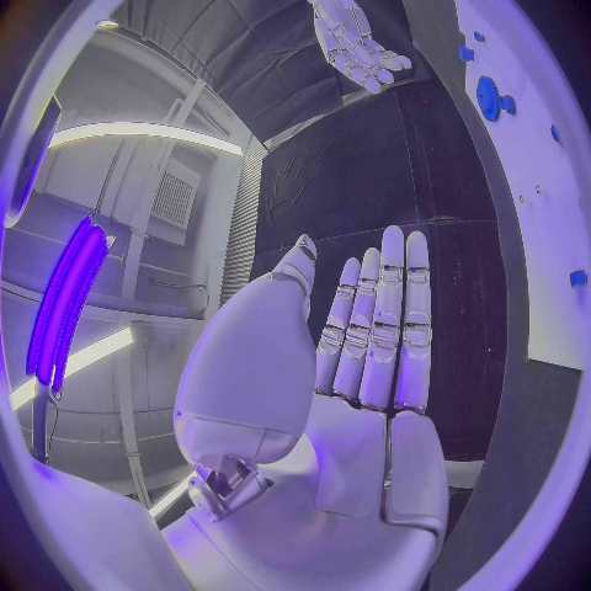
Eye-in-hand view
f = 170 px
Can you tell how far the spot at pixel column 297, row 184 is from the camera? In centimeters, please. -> About 100.4 cm from the camera.
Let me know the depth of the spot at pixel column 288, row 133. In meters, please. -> I'd estimate 1.139 m.
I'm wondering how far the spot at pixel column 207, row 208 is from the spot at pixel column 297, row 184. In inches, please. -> approx 65.8 in
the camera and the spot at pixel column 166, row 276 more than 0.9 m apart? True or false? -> true
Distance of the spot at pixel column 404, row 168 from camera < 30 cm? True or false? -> false
